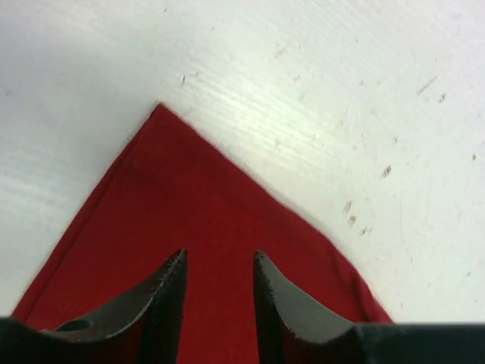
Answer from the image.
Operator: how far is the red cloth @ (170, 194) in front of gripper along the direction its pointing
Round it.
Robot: 0.05 metres or so.
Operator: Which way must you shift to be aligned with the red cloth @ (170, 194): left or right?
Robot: Left, no doubt.
